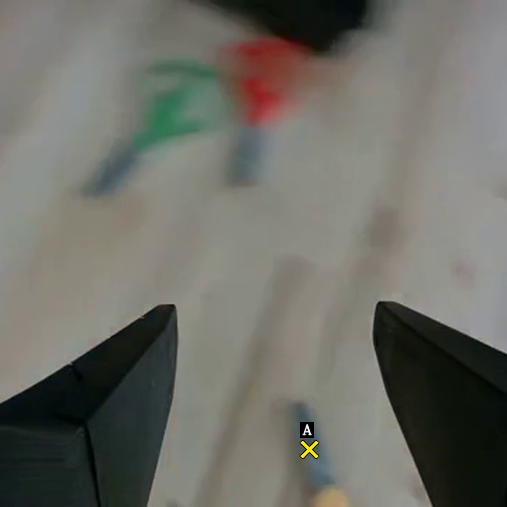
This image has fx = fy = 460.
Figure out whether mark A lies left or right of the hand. right
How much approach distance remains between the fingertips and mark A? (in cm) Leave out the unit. 10.8
